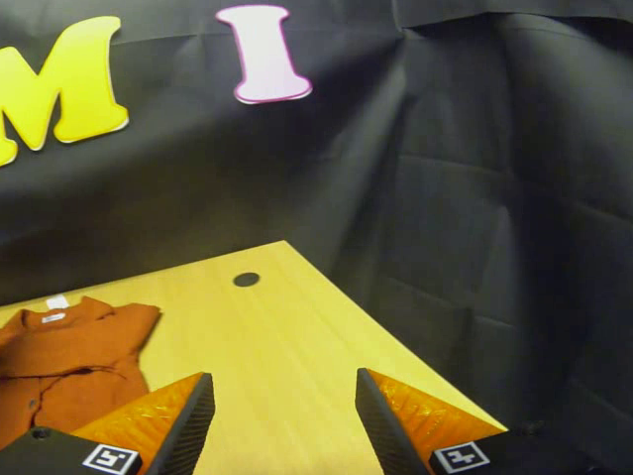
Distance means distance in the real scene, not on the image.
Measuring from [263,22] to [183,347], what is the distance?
815mm

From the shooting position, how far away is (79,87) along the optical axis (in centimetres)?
45.6

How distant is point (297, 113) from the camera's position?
2.371ft

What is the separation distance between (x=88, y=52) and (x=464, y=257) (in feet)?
3.495

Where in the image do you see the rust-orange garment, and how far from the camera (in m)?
[48,372], 0.356 m

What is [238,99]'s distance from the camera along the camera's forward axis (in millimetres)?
644

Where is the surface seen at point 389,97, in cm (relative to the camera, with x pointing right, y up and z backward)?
(21.0, 43.5, -79.2)

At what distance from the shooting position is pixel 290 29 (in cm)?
62.8

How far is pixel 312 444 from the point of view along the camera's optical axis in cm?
31.8

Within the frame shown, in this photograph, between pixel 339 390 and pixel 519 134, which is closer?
pixel 339 390

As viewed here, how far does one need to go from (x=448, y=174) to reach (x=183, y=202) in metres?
0.662

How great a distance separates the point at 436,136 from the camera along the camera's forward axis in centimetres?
76.6

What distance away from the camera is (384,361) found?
450 mm

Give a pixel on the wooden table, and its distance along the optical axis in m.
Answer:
(284, 347), 0.491 m

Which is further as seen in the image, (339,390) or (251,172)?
(251,172)

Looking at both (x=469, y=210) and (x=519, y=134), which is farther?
(x=469, y=210)

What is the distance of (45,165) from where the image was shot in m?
0.476

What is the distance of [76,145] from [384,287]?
1.000 m

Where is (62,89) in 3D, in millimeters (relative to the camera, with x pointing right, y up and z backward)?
(-511, 358, -436)
